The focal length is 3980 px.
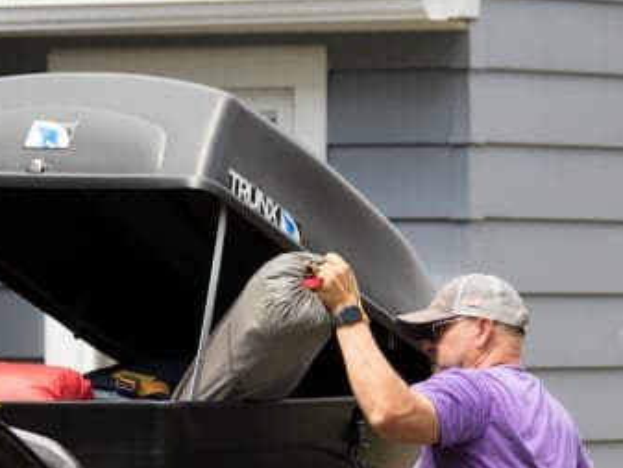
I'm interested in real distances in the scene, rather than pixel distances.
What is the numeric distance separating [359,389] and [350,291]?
0.43 meters

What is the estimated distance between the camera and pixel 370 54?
49.4 feet

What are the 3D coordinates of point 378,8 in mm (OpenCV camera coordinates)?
(242, -822, 14512)

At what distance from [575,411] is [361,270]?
5997 millimetres

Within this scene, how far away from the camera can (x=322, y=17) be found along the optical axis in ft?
48.1

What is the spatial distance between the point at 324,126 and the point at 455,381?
23.0 feet

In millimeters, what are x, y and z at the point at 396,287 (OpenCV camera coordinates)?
(205, 130, 9616)

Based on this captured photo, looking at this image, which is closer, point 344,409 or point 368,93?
point 344,409

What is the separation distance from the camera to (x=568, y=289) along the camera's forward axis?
49.9ft

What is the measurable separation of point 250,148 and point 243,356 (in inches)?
25.8

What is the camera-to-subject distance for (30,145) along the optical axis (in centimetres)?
884

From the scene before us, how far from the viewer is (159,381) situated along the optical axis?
9983 millimetres

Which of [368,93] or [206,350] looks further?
[368,93]

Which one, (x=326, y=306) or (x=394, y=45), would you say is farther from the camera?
(x=394, y=45)

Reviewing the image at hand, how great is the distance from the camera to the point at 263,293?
27.0ft

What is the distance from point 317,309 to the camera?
323 inches

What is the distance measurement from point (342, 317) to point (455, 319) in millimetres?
558

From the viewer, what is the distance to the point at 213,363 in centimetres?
848

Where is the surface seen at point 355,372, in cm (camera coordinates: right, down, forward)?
(9, 28, 796)

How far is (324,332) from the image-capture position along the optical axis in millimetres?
8251

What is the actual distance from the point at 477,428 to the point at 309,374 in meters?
2.08
